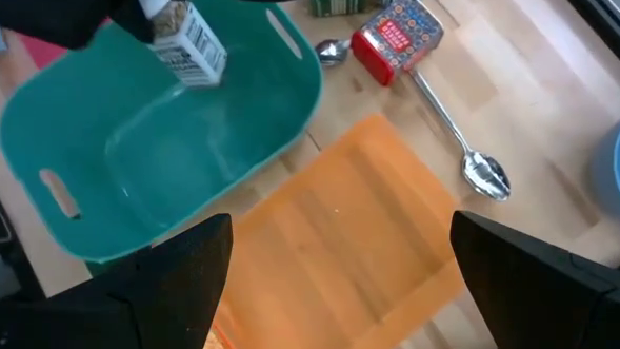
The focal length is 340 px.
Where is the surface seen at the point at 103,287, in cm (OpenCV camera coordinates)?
(-3.7, 2.0, 6.3)

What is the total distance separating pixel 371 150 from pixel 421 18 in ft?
0.510

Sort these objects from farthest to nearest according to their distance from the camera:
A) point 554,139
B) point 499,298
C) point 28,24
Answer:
point 554,139
point 28,24
point 499,298

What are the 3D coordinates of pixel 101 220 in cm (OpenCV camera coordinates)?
(-20.8, 4.6, 34.5)

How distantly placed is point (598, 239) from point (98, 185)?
1.832ft

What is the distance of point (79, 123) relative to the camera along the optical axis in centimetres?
37.5

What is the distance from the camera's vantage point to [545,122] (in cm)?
39.1

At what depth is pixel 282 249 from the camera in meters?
0.394

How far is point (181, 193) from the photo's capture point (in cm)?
40.8

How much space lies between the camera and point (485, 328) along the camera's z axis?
0.364 m

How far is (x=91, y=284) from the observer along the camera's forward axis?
64mm

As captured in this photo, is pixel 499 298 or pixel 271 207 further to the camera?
pixel 271 207

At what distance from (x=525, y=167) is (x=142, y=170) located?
451mm

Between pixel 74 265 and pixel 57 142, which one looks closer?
pixel 57 142

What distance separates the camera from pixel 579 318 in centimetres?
6.1

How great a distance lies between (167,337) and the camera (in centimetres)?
7.0

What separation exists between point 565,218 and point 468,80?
19.1 centimetres

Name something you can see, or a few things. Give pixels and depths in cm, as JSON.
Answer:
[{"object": "red box", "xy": [398, 33], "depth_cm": 37.5}, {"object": "jar", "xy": [188, 38], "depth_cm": 29.6}, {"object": "spoon", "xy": [458, 133], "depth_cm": 39.4}]
